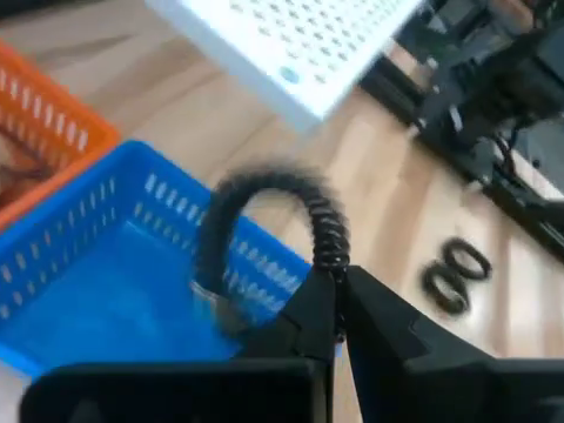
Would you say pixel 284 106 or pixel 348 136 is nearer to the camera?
pixel 284 106

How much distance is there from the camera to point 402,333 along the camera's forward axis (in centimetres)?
6.5

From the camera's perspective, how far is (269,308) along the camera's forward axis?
0.810ft

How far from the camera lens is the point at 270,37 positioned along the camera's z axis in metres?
0.171

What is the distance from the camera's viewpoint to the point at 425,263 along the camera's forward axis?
35.9cm

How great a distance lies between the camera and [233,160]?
0.311 metres

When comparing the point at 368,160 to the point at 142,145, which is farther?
the point at 368,160

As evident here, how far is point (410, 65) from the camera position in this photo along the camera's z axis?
1.895ft

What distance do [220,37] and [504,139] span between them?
0.459 meters

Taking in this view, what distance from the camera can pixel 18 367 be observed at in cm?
13.8

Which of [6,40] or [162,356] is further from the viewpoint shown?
[6,40]

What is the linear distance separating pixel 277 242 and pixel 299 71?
9.3 centimetres

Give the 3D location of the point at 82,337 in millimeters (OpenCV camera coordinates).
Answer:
(-102, 65, 200)

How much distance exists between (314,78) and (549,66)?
0.326 meters

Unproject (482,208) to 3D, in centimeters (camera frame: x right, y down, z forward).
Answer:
(25.4, -0.4, 46.4)

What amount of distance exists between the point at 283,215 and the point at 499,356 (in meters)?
0.245

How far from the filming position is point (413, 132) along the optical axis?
0.463m

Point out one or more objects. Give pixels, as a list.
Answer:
- black coiled ring clip (275, 193)
